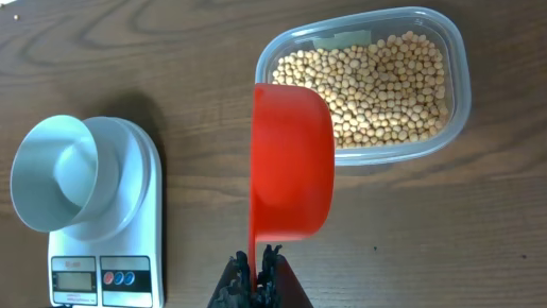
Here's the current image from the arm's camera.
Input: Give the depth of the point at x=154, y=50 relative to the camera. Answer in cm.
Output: Close to 42.8 cm.
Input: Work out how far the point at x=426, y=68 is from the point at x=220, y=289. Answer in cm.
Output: Around 26.5 cm, point to point.
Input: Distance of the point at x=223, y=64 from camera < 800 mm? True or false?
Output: true
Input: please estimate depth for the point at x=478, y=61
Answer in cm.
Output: That's 32.6 cm.
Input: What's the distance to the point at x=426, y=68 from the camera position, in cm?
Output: It's roughly 28.6 cm from the lens.
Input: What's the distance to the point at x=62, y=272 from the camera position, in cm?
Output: 38.2 cm, roughly.
